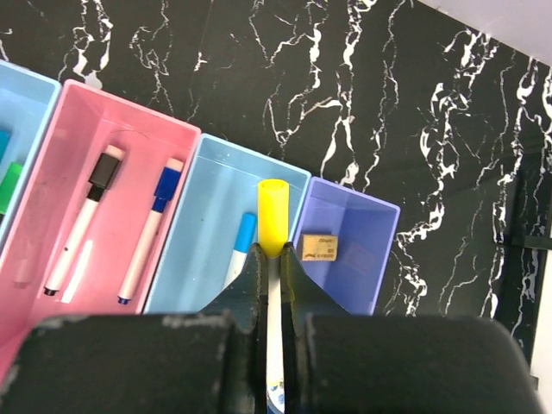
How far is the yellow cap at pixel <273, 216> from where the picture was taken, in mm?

125

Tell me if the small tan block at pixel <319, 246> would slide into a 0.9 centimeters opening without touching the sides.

no

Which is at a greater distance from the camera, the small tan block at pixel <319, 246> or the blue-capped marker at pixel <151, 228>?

small tan block

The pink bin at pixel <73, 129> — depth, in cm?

20.1

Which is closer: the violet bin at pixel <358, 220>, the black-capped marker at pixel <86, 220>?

black-capped marker

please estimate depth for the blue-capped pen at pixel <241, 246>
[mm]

267

